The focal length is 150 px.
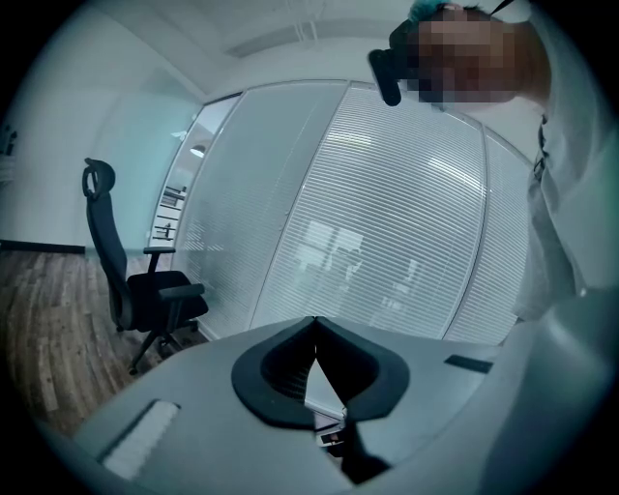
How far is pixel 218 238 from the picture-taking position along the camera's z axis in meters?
1.008

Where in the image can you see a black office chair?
(146, 291)

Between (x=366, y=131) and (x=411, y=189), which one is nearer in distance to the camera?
(x=411, y=189)

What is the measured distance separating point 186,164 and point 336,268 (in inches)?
95.60

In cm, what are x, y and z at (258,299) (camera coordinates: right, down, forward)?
(-33.8, 33.5, 87.5)

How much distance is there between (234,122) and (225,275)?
4.770ft

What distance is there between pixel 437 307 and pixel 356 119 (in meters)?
1.245

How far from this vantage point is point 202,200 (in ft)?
3.599

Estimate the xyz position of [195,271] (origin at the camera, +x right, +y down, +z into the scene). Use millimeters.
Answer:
(-1012, 212, 1075)

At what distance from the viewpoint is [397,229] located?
68.4 centimetres

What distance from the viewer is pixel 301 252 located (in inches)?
32.02

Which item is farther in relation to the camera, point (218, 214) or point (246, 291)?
point (218, 214)

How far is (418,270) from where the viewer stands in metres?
0.642

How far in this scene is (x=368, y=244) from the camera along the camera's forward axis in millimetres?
720

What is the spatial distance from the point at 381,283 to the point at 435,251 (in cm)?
33.6

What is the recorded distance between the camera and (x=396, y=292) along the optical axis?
26.15 inches

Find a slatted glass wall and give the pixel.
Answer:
(387,212)

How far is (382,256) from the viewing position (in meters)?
0.696
